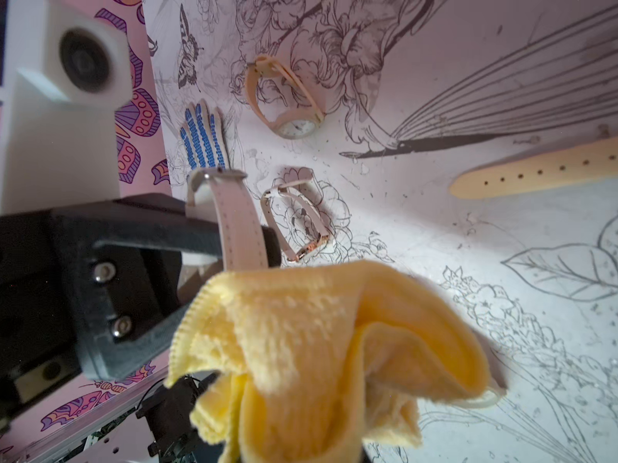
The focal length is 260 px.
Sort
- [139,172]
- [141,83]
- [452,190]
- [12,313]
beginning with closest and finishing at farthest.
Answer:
[12,313] < [452,190] < [141,83] < [139,172]

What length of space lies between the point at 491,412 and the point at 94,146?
0.262 m

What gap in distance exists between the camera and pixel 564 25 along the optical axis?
0.343 feet

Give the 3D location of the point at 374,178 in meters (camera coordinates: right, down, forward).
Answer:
(0.045, -0.035, 0.181)

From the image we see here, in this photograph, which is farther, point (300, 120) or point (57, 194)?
point (300, 120)

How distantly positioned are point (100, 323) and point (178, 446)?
351 mm

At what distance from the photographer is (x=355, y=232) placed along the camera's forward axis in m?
0.205

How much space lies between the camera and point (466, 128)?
0.446 feet

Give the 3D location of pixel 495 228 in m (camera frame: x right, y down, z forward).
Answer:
(0.097, -0.001, 0.139)

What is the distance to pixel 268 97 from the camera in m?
0.234

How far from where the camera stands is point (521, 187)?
124 mm

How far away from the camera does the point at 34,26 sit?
8.8 cm

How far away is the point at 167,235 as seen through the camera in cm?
9.2

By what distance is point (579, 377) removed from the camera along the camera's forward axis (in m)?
0.132

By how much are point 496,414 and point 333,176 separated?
17.9cm

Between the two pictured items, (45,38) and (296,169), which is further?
(296,169)

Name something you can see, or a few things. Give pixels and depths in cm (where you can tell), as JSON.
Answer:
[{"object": "strap", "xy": [236, 228], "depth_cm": 8.4}, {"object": "cloth", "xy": [319, 341]}]

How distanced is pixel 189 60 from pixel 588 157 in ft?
1.238
